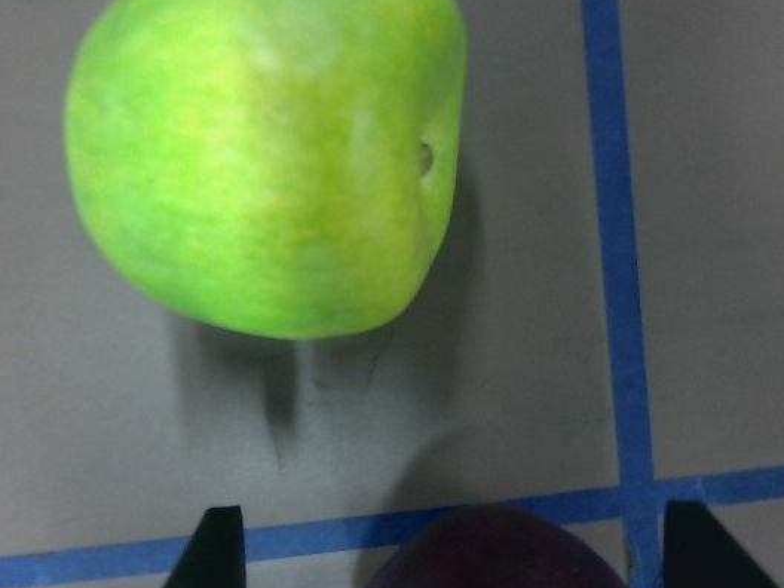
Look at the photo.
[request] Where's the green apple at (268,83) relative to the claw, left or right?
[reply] I'm going with left.
